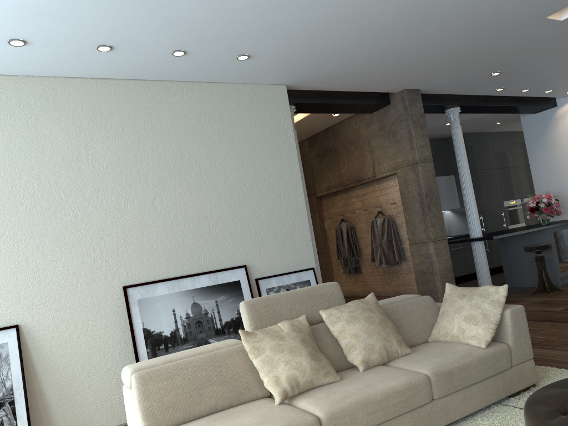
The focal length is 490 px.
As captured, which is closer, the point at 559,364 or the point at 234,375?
the point at 234,375

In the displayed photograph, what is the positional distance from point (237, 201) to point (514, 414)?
2981 mm

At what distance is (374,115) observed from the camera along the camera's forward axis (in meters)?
6.83

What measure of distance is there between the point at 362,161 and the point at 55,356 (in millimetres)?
4768

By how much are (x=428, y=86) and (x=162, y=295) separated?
4.28 m

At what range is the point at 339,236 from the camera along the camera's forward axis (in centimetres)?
787

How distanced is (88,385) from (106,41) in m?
2.73

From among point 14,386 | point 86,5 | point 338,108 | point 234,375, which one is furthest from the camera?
point 338,108

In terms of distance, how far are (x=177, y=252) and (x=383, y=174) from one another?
11.1 feet

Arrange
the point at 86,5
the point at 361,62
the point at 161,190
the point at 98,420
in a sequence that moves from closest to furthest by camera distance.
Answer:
the point at 86,5, the point at 98,420, the point at 161,190, the point at 361,62

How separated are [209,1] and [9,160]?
6.76 feet

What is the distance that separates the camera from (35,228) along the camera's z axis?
13.0 feet

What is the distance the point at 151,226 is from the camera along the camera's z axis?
4438 millimetres

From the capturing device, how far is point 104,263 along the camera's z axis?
4192 millimetres

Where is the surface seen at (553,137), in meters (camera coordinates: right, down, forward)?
(4.73, -1.33, 8.61)

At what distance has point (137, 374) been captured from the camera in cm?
274

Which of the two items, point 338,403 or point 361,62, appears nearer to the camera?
point 338,403

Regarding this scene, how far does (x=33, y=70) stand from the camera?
4025 mm

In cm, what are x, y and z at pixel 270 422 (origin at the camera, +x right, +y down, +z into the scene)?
(-7, 106, 249)

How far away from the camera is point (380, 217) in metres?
7.10

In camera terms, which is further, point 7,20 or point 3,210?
point 3,210

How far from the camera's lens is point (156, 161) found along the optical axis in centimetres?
454

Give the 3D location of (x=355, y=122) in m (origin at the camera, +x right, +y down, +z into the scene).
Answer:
(1.04, -1.32, 7.19)
